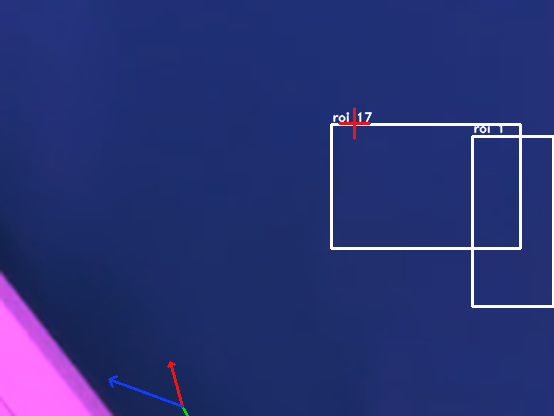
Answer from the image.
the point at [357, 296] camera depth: 0.302 meters
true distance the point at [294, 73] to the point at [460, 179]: 0.046 meters
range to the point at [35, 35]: 0.301 meters
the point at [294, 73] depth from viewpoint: 0.303 meters
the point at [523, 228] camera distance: 0.303 meters
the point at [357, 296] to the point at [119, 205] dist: 0.059 meters
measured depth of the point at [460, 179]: 0.303 meters
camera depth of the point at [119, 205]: 0.301 meters
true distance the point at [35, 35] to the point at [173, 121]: 0.037 meters
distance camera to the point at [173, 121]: 0.302 meters
